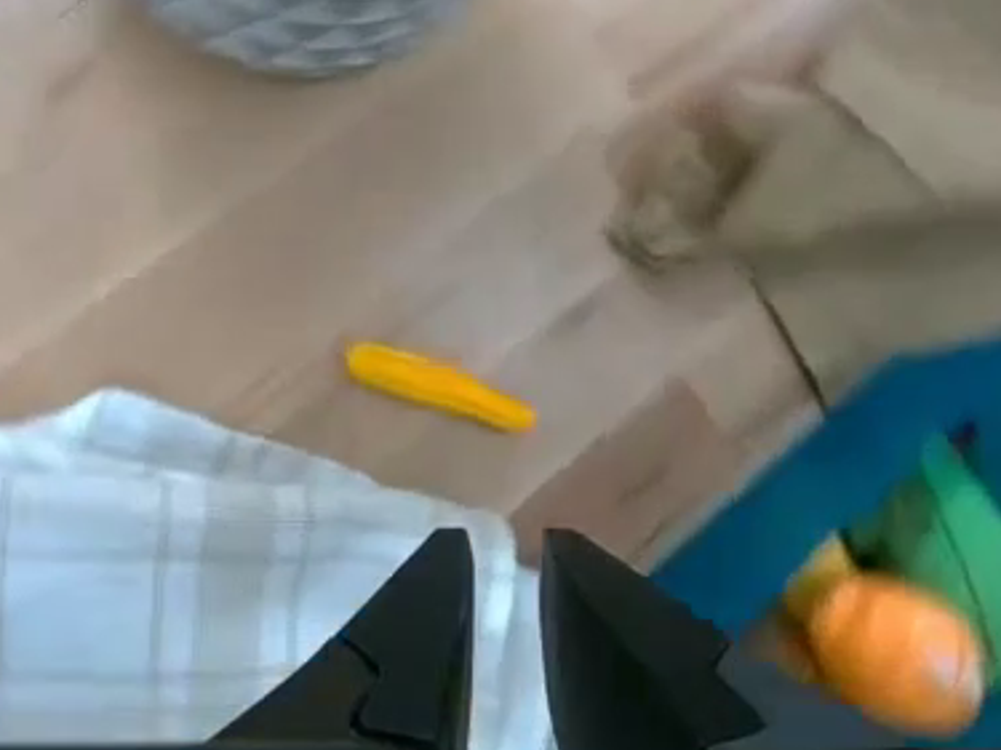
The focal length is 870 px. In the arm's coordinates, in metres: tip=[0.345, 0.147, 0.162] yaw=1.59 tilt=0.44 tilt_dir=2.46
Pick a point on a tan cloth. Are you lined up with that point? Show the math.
Tan cloth: pixel (983, 193)
Spot straight below the gripper: (329, 482)
Offset right in the image ≈ 0.260 m
Offset up in the image ≈ 0.104 m
Image right, in the arm's axes = (cos(yaw), sin(yaw)) = (cos(1.59), sin(1.59)) = (-0.019, 1.000)
Image up, in the arm's axes = (-sin(yaw), cos(yaw)) = (-1.000, -0.019)
Move = offset right * image right + offset up * image up = 0.260 * (-0.019, 1.000) + 0.104 * (-1.000, -0.019) = (-0.109, 0.258) m
Target = tip + move = (0.345, 0.147) + (-0.109, 0.258) = (0.236, 0.405) m
Length of the move = sqrt((-0.109)^2 + 0.258^2) = 0.280 m
Lined up (within 0.02 m)? 0.280 >= 0.02, so no
